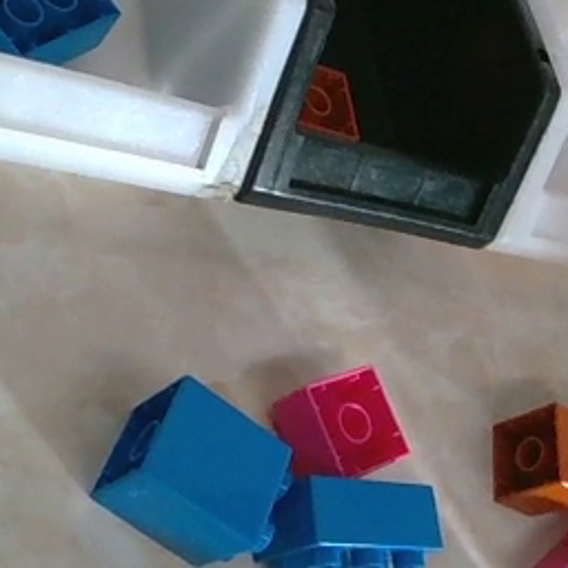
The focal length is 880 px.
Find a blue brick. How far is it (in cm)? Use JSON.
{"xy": [196, 473], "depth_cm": 22.7}
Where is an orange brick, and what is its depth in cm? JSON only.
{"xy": [544, 447], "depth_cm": 31.9}
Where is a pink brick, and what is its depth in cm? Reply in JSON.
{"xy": [338, 424], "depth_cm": 27.3}
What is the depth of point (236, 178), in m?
0.279
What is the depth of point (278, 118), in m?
0.278
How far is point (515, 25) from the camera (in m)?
0.339
